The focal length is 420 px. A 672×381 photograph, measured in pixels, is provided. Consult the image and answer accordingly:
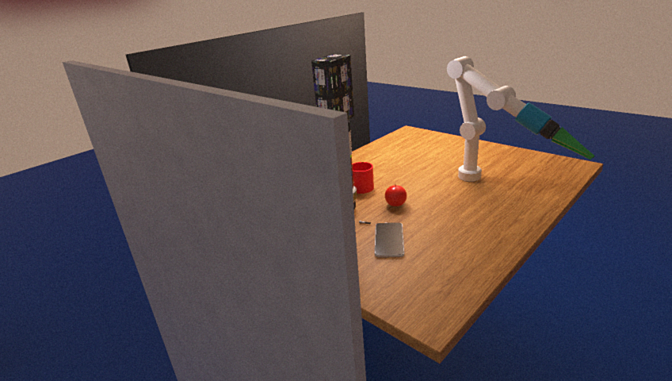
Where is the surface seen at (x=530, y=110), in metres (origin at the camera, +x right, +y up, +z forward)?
(0.541, 0.221, 1.175)

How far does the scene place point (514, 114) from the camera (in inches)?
47.59

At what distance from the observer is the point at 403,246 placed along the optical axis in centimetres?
111.7

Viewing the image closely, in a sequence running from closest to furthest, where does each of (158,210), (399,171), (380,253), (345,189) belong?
(345,189), (158,210), (380,253), (399,171)

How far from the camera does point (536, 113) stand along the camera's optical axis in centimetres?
116.9

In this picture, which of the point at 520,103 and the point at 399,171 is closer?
the point at 520,103

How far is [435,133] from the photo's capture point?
1875 mm

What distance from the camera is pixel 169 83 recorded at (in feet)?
2.067

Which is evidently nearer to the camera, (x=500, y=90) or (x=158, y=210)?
(x=158, y=210)

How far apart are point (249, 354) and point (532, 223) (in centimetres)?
83.1

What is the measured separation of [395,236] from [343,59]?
1.636ft

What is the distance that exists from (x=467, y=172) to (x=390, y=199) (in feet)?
1.034

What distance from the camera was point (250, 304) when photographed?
0.732 m

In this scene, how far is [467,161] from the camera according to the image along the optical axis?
142.0 centimetres

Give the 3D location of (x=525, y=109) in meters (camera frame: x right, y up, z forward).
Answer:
(0.528, 0.225, 1.180)

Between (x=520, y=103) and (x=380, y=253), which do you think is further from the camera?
(x=520, y=103)

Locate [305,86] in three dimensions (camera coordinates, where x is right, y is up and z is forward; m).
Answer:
(-0.130, 0.443, 1.797)

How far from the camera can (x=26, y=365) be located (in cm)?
206.1

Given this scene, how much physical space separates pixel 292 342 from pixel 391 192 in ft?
2.316

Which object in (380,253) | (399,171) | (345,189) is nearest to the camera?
(345,189)

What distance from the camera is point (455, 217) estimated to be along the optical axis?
123.7 centimetres

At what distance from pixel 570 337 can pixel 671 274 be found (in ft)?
2.695

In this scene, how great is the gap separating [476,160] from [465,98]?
0.702ft
